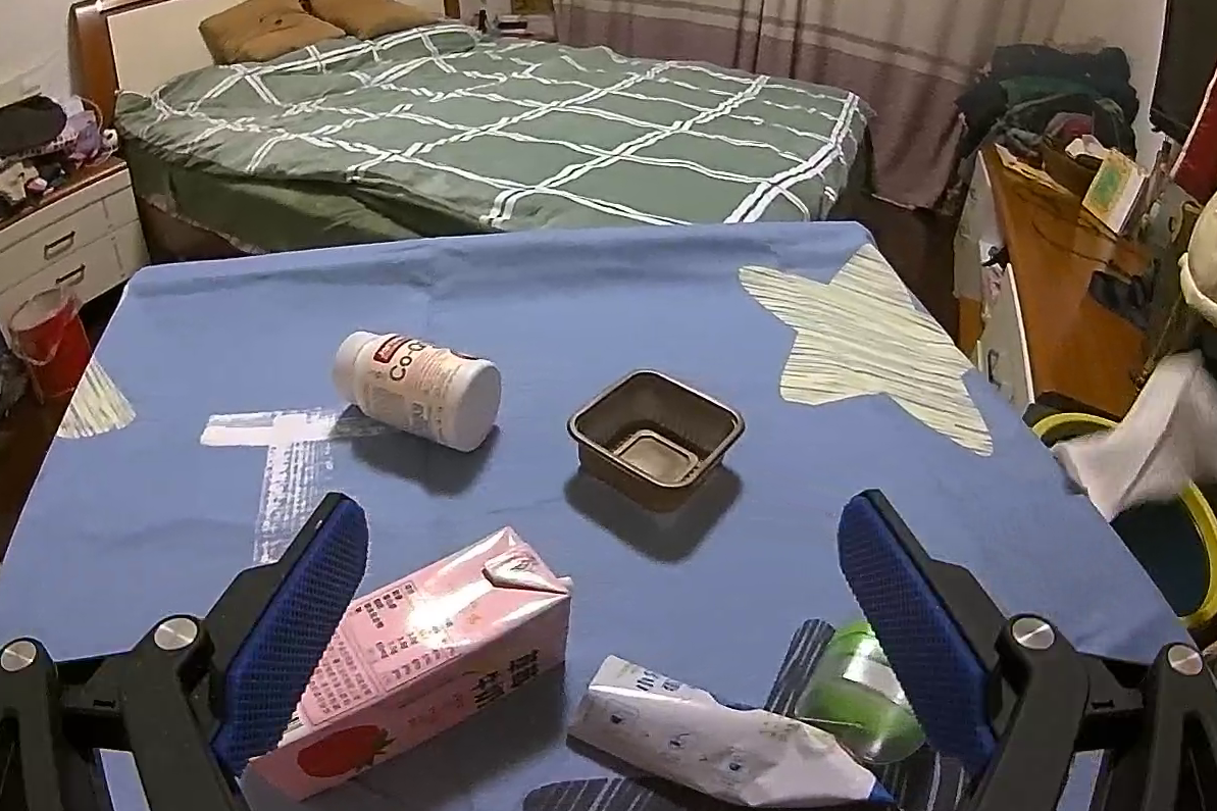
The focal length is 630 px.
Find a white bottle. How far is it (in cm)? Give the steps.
Location: (417, 374)
Edges: (401, 431), (429, 343)
Size in the image = √((429 − 401)² + (431 − 343)²) = 92 px
Real size ≈ 4.5 cm
Distance from the camera = focal length × real size / size in the image = 630 × 4.5 / 92 = 30.8 cm
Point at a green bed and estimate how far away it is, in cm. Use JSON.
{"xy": [499, 133], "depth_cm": 134.9}
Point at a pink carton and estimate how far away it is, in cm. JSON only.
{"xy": [438, 653], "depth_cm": 16.7}
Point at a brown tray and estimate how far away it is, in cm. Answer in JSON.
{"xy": [656, 441], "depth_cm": 32.3}
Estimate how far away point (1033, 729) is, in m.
0.047
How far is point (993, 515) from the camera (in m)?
0.279
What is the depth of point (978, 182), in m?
1.704
